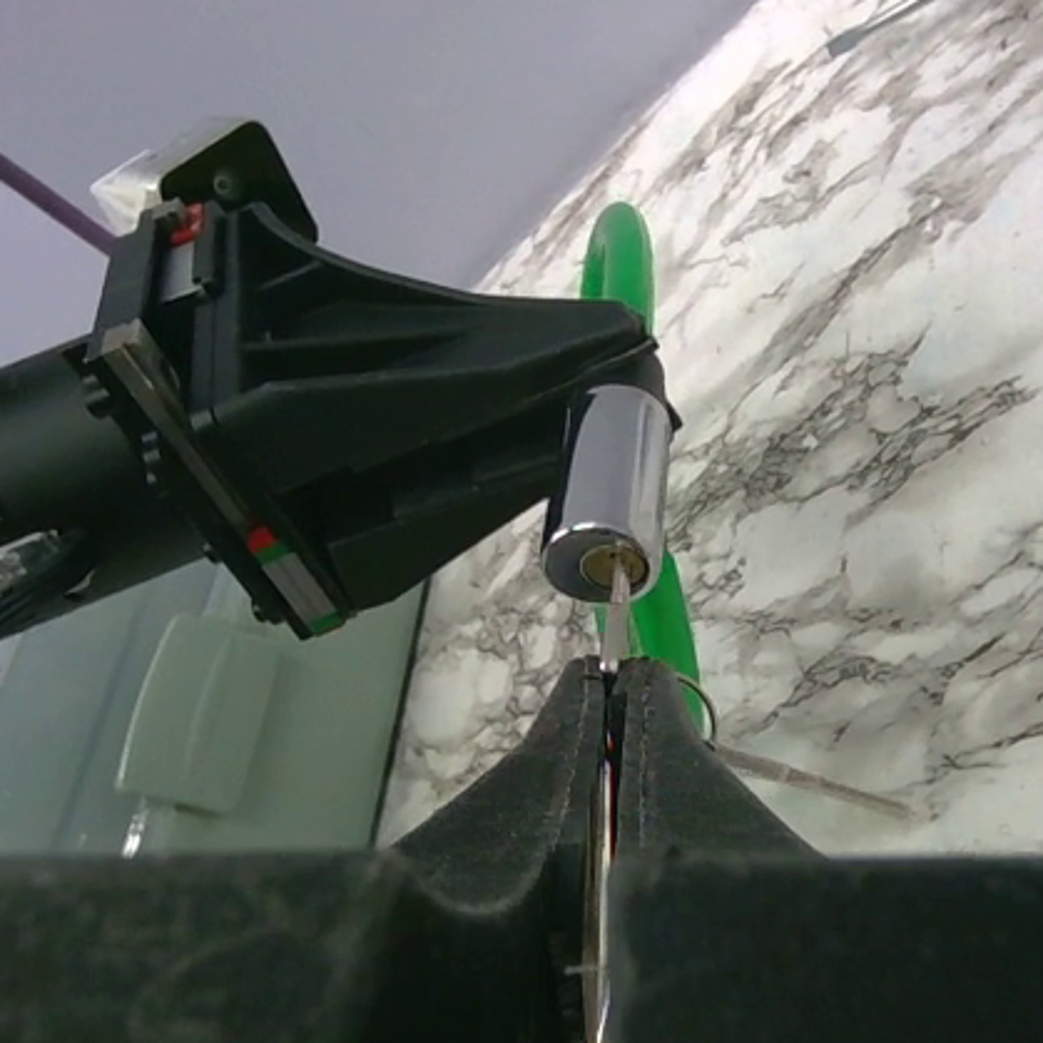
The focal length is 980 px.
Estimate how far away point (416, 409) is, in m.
0.192
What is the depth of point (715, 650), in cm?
35.5
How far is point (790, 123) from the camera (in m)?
0.453
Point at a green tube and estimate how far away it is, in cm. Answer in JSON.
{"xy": [618, 267], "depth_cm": 23.7}
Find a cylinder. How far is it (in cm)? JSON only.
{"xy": [606, 509], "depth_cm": 16.8}
